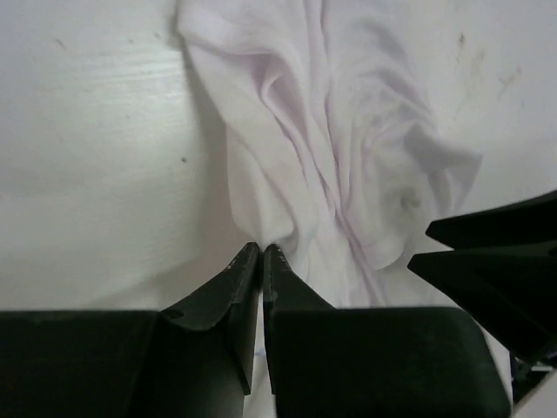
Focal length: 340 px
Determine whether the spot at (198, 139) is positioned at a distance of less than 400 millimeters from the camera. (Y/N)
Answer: Y
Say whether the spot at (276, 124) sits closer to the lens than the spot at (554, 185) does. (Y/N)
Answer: Y
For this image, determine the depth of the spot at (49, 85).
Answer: Depth: 149 millimeters.
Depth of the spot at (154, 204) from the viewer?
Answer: Close to 175 millimeters.
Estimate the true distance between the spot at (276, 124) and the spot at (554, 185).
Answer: Roughly 397 millimeters in a straight line.
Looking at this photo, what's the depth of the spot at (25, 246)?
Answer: Looks like 149 millimeters.
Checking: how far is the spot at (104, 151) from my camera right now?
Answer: It's about 161 millimeters away.
